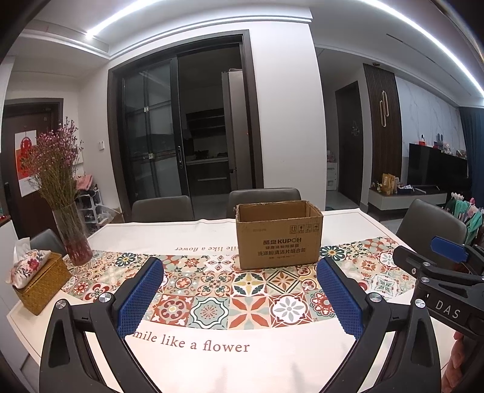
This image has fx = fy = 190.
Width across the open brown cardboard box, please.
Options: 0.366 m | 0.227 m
0.227 m
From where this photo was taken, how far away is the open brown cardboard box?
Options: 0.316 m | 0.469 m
0.469 m
